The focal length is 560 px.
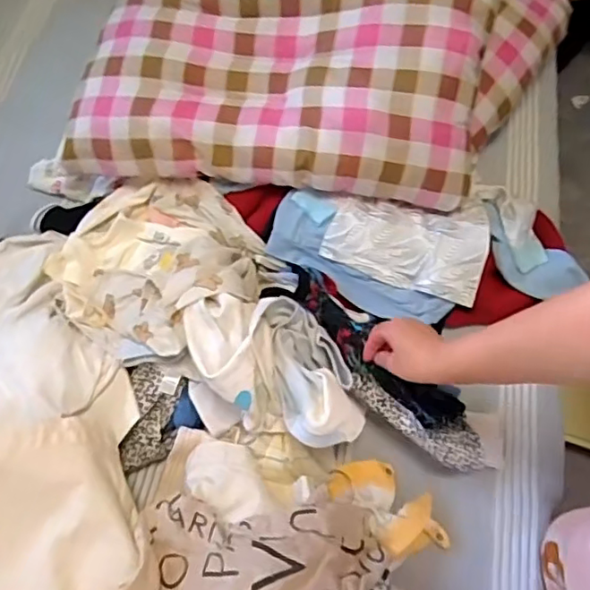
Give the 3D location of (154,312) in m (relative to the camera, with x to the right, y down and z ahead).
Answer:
(-0.177, 0.020, 0.717)

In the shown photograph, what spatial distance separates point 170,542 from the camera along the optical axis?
66.2 centimetres

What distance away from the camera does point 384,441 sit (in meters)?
0.78

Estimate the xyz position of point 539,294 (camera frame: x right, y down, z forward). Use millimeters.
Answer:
(340, -4, 793)

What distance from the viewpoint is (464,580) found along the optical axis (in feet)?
2.37

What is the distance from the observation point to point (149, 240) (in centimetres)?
81.3

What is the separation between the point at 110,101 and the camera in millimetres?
769

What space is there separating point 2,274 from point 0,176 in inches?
8.67

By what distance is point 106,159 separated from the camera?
78.5 cm

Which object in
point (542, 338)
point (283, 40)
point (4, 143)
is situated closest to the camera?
point (542, 338)

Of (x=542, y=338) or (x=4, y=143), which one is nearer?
(x=542, y=338)

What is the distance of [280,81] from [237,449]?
49.3cm

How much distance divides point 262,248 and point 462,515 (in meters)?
0.43

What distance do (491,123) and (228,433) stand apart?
1.967ft

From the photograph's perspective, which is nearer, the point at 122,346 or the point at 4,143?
the point at 122,346

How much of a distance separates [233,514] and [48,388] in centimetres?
25.5

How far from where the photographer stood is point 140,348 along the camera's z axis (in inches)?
27.81

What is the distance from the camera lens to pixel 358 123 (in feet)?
2.36

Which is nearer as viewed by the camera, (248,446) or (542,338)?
(542,338)

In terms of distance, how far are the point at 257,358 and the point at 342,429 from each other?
125 millimetres

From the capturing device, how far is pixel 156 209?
82.3 cm

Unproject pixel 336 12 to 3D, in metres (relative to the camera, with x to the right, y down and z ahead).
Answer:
(0.058, -0.393, 0.741)

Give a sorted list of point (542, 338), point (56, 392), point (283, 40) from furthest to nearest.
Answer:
point (283, 40) > point (56, 392) > point (542, 338)
